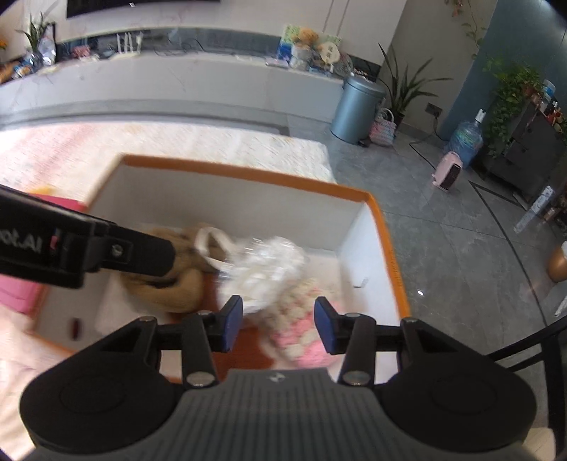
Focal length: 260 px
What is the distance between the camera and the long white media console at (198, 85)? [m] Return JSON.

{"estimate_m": 1.37}

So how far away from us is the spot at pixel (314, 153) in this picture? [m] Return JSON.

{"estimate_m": 0.52}

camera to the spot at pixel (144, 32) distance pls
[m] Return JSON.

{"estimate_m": 1.19}

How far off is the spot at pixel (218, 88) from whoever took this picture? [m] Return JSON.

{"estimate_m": 1.40}

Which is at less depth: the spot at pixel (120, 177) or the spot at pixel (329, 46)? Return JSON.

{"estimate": "spot at pixel (120, 177)"}

